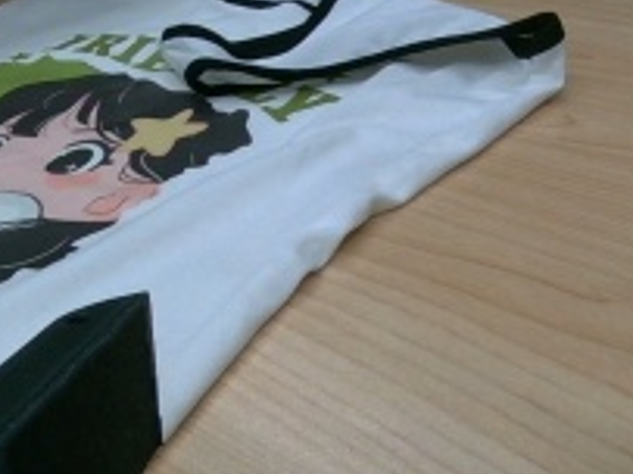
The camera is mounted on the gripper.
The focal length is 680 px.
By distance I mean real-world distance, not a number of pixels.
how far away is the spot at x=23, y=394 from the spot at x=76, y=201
7.5 inches
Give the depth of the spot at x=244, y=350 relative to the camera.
7.1 inches
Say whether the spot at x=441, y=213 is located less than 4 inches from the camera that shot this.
No
